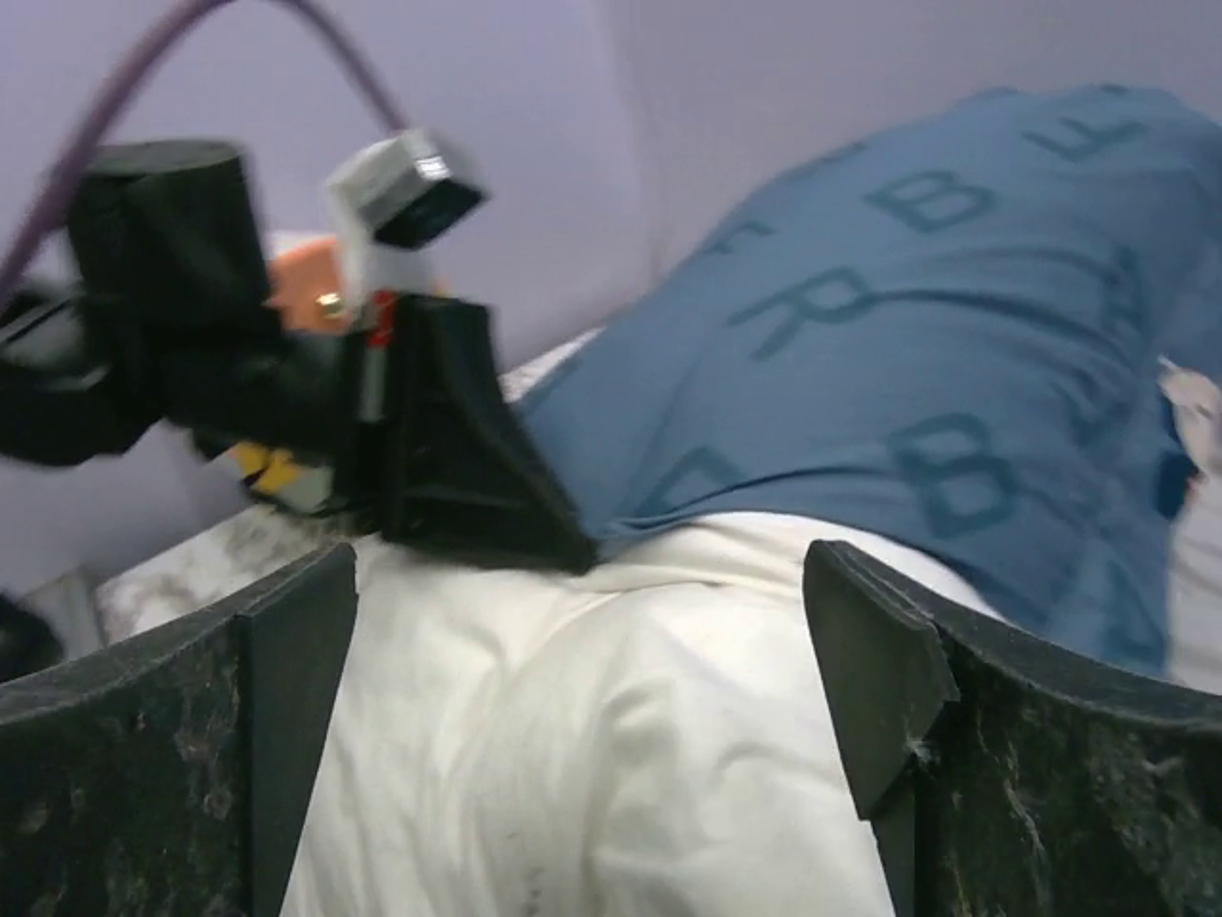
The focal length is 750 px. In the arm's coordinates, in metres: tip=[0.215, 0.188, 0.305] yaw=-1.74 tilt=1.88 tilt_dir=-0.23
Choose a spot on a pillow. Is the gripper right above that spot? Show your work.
Pillow: at (573, 786)
Spot straight below the gripper: (645, 806)
Error right in the image ≈ -0.022 m
Error up in the image ≈ 0.018 m
Image right, in the arm's axes = (cos(yaw), sin(yaw)) = (cos(-1.74), sin(-1.74)) = (-0.168, -0.986)
Image up, in the arm's axes = (-sin(yaw), cos(yaw)) = (0.986, -0.168)
Move = error right × image right + error up × image up = -0.022 × (-0.168, -0.986) + 0.018 × (0.986, -0.168) = (0.021, 0.019) m
Goal = tip + move = (0.215, 0.188) + (0.021, 0.019) = (0.236, 0.207) m
Length of the move = √(0.021² + 0.019²) = 0.028 m
Lined up (within 0.02 m)? 0.028 ≥ 0.02, so no
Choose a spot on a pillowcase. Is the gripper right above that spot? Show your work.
Pillowcase: at (917, 363)
Spot straight below the gripper: (645, 806)
Error right in the image ≈ 0.125 m
Error up in the image ≈ 0.158 m
Image right, in the arm's axes = (cos(yaw), sin(yaw)) = (cos(-1.74), sin(-1.74)) = (-0.168, -0.986)
Image up, in the arm's axes = (-sin(yaw), cos(yaw)) = (0.986, -0.168)
Move = error right × image right + error up × image up = 0.125 × (-0.168, -0.986) + 0.158 × (0.986, -0.168) = (0.135, -0.150) m
Goal = tip + move = (0.215, 0.188) + (0.135, -0.150) = (0.350, 0.038) m
Length of the move = √(0.135² + (-0.150)²) = 0.202 m
Lined up (within 0.02 m)? 0.202 ≥ 0.02, so no
